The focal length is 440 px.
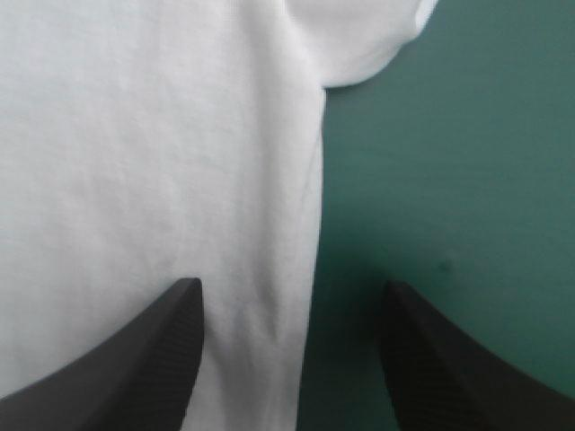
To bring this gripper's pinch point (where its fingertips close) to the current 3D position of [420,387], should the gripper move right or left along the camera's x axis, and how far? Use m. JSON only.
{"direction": "right", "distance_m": 0.026}

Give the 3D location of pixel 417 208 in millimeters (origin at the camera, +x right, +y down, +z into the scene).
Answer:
(36, 4, 121)

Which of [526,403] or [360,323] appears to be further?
[360,323]

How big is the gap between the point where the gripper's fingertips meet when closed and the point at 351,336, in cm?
1.9

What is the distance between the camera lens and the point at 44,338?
0.387 ft

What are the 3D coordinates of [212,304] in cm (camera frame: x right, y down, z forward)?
(-2.0, 3.0, 12.0)

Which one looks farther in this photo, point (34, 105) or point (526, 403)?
point (34, 105)

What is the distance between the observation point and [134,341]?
85 millimetres

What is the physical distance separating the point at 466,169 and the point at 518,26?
1.55 inches

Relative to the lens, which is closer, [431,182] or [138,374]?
[138,374]

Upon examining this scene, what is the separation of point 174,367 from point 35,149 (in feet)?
0.209

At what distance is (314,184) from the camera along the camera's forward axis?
0.117 meters

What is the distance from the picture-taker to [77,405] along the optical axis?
6.4 cm

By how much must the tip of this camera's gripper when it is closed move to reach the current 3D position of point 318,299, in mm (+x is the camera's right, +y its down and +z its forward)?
(8, -3, 1)

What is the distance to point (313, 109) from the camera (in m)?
0.112

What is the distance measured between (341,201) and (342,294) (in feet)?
0.085

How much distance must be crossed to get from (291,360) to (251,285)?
2.4cm

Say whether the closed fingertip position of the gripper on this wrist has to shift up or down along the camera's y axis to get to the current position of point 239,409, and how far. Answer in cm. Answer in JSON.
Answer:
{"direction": "down", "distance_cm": 2.8}

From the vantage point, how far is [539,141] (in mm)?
121

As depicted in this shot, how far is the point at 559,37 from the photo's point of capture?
0.119m

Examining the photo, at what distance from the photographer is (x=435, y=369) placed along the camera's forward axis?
0.275 ft

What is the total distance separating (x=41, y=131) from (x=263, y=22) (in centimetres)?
6.1

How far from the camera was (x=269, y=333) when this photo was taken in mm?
119

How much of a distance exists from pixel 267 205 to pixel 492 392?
0.065m

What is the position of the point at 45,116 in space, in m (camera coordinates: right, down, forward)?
(-0.060, -0.019, 0.111)
